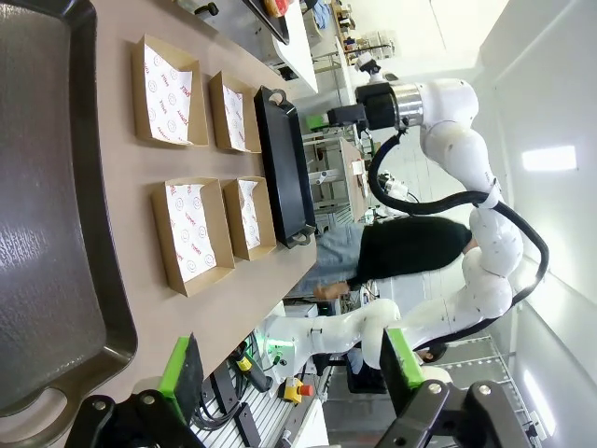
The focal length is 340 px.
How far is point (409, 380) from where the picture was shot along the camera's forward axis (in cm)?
9.6

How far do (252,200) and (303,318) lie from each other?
479mm

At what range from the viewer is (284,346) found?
0.944 meters

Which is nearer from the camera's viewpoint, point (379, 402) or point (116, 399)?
point (116, 399)

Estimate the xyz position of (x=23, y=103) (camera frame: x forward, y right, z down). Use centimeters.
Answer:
(21.4, -24.5, -11.2)

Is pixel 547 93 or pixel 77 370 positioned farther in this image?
pixel 547 93

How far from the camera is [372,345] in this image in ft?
2.782

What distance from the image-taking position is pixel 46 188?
0.242 meters

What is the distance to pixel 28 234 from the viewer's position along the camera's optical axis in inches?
8.67

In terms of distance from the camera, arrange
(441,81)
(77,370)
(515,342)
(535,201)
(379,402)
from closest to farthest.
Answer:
(77,370) < (441,81) < (535,201) < (515,342) < (379,402)

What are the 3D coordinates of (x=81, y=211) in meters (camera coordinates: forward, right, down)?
(0.280, -0.209, -0.016)

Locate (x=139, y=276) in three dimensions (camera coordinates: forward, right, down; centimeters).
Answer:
(35.4, -18.1, 5.5)

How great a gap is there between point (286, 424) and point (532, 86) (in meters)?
3.230

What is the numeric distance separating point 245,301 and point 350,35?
4315 mm

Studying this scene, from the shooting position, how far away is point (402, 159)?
4.308 meters

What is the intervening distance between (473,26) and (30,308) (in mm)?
4473

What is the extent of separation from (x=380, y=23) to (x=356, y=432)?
4973mm

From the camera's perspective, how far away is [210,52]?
1.846 feet

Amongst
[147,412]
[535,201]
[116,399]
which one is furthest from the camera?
[535,201]

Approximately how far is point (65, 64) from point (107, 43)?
0.271 feet

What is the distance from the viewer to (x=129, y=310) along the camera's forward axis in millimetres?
296

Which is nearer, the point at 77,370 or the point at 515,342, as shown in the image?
the point at 77,370

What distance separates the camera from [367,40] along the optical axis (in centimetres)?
384.3
